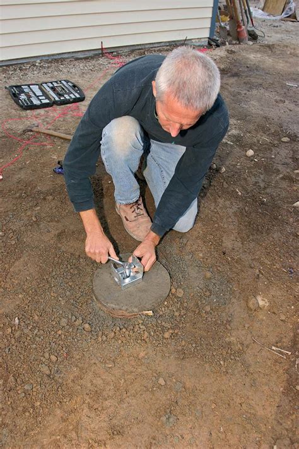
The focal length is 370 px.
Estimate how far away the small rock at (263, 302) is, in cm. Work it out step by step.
Edges: (260, 295), (264, 308)
True size ≈ 8.0 cm
Size in pixels = √((264 − 260)² + (308 − 295)²) = 14 px
Depth = focal length × true size ÷ size in pixels = 370 × 8.0 ÷ 14 = 211.4 cm
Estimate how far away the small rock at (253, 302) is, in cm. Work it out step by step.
Edges: (252, 296), (252, 310)
True size ≈ 8.3 cm
Size in pixels = 310 − 296 = 14 px
Depth = focal length × true size ÷ size in pixels = 370 × 8.3 ÷ 14 = 219.4 cm
